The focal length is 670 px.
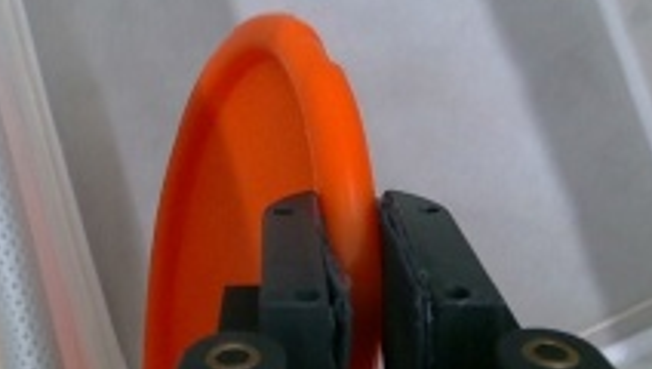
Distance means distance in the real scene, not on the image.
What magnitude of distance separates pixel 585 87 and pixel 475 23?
62 millimetres

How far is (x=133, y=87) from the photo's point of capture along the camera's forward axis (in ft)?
0.924

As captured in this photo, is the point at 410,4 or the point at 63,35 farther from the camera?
the point at 410,4

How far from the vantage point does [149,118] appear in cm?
28.2

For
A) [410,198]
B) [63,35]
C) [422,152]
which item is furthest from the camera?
[422,152]

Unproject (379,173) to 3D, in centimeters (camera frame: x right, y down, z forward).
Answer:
(2.3, -0.5, 30.0)

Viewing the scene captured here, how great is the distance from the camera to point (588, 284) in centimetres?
31.4

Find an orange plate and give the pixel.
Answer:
(244, 201)

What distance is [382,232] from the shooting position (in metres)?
0.105

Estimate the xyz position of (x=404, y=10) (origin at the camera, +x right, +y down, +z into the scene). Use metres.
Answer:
(0.036, -0.080, 0.312)

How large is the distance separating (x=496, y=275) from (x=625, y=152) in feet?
0.293

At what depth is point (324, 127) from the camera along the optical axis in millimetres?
123

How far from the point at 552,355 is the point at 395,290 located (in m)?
0.023

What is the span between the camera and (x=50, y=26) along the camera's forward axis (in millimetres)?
277

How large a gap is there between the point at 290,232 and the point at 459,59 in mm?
237

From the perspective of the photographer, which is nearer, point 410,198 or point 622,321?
point 410,198

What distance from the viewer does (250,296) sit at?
0.091 metres

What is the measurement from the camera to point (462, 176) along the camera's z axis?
308 mm
